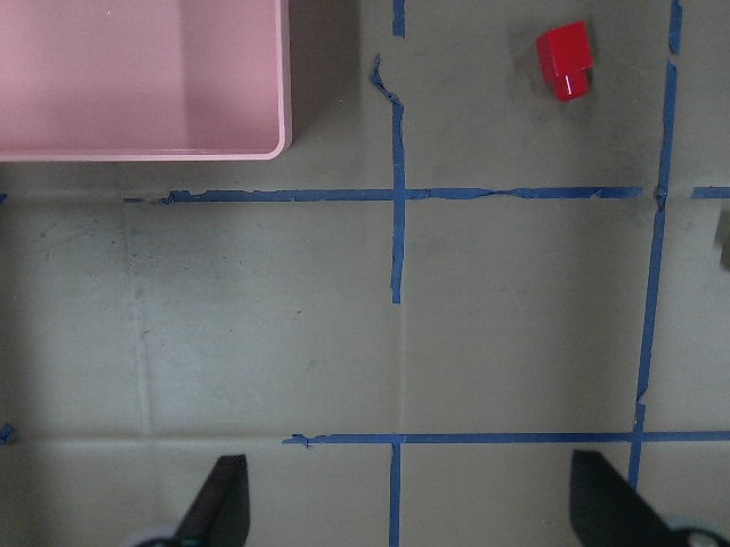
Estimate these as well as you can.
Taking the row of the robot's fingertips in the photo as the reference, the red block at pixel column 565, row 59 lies above it.
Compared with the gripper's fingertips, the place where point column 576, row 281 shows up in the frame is higher.
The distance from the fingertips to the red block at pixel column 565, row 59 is 38.2 centimetres.
